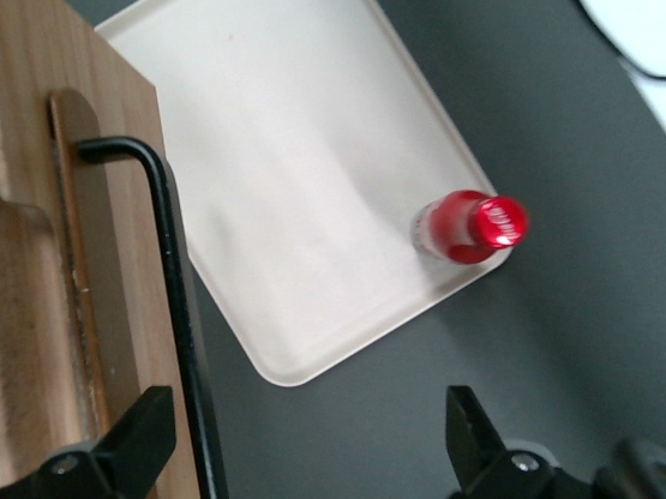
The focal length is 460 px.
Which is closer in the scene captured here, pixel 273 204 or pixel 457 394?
pixel 457 394

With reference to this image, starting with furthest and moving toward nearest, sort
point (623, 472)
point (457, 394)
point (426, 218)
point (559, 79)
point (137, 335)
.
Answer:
point (559, 79), point (426, 218), point (137, 335), point (457, 394), point (623, 472)

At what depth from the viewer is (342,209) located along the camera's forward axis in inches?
17.11

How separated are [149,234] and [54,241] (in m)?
0.07

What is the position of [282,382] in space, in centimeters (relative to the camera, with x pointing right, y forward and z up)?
(-4.8, 44.0, -12.5)

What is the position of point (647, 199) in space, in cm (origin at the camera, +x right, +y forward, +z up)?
(29.4, 42.7, 4.7)

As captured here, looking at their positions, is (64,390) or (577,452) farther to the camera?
(577,452)

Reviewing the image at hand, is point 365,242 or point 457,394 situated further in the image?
point 365,242

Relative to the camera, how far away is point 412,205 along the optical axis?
1.420ft

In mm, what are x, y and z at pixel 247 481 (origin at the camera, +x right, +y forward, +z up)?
(-81, 444, -221)

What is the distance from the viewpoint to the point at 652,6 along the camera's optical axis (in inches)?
16.53

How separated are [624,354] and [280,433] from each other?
33.2 cm

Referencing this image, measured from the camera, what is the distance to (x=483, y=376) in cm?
43.5

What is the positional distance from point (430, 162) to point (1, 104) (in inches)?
13.95

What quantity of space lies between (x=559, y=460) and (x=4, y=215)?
1.572 feet

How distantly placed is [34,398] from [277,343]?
311 mm

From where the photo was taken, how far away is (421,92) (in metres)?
0.43

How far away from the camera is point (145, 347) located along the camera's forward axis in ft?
0.61

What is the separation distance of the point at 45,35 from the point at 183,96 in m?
0.29

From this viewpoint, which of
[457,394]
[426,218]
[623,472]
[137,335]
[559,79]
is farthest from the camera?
[559,79]

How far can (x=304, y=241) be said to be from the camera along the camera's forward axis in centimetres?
43.6

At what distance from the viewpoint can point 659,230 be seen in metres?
0.43

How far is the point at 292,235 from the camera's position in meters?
0.44
